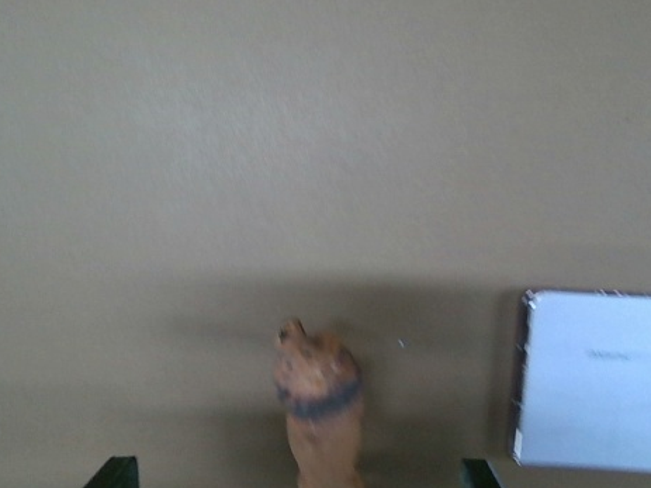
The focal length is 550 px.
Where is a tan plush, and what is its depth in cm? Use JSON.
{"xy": [317, 371], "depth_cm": 20.6}
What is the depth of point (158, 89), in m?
0.250
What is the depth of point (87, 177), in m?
0.253
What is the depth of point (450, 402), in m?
0.264
